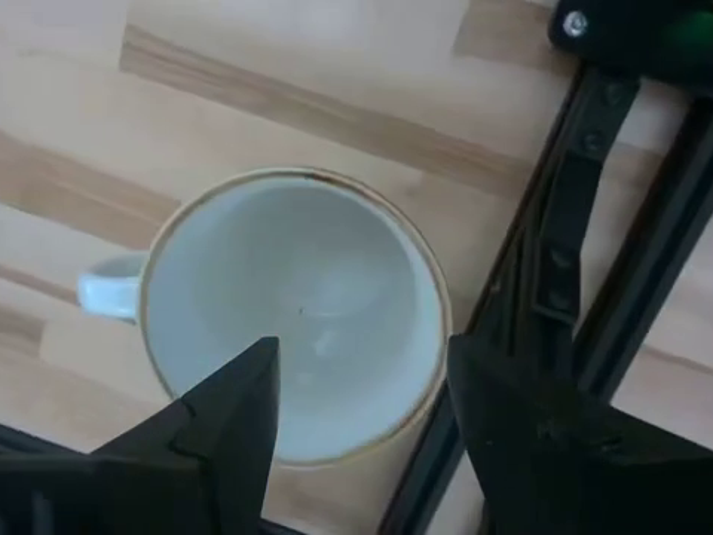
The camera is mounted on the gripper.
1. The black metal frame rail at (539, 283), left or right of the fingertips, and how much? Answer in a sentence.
Laterally, the black metal frame rail at (539, 283) lies away from the gripper tips by 3.1 inches right.
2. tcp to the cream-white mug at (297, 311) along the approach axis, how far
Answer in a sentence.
Only counting the approach direction, the cream-white mug at (297, 311) is forward of the fingertip plane by 5.2 inches.
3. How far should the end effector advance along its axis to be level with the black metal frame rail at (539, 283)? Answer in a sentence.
The along-axis distance from the fingertips to the black metal frame rail at (539, 283) works out to 3.3 inches.
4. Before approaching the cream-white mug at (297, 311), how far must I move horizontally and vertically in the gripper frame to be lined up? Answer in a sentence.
Aligning the claw with the cream-white mug at (297, 311) in the tool frame takes 0.8 inches left and 2.1 inches down.
